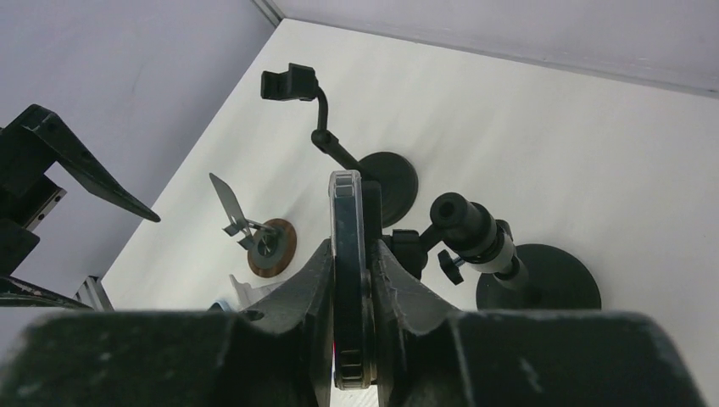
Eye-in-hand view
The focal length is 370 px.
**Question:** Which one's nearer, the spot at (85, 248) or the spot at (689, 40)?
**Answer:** the spot at (689, 40)

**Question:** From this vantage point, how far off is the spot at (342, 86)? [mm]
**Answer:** 635 mm

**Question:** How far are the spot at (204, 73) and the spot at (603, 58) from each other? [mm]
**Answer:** 739 mm

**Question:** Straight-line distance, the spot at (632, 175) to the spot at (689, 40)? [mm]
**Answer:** 133 mm

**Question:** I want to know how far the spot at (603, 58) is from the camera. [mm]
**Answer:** 422 mm

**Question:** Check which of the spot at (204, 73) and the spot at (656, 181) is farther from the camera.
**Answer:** the spot at (204, 73)

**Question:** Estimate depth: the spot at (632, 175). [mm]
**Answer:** 369 mm

